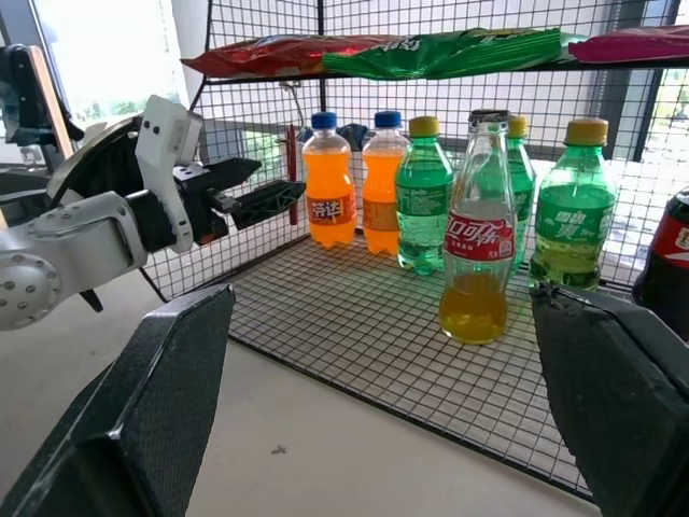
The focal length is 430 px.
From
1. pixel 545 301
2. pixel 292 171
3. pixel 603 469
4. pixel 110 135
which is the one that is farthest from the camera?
pixel 292 171

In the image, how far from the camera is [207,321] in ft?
0.279

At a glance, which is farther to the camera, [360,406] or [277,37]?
[277,37]

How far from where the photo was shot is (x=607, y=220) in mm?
334

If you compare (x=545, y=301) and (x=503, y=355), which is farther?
(x=503, y=355)

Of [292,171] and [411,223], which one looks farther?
[292,171]

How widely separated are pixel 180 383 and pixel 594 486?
7.4 centimetres

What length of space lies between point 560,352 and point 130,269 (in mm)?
297

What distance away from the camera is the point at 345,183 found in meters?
0.494

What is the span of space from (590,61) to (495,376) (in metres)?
0.206

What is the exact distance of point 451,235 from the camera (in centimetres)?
31.6

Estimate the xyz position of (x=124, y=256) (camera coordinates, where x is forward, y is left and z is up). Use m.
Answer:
(0.302, 0.153, -0.001)

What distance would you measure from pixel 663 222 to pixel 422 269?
0.202m

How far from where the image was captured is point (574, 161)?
0.335 m

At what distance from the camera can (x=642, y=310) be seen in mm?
74

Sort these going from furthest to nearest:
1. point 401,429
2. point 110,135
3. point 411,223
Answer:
point 411,223 → point 110,135 → point 401,429

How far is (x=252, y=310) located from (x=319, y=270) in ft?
0.316

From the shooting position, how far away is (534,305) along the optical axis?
0.099 metres

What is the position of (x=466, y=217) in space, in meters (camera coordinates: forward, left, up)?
(0.304, -0.091, 0.028)

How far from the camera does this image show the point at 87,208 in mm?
290

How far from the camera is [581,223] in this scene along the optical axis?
1.100ft

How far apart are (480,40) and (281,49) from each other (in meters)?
0.150

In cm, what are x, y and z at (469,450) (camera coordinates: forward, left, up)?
(24.9, -7.7, -11.6)
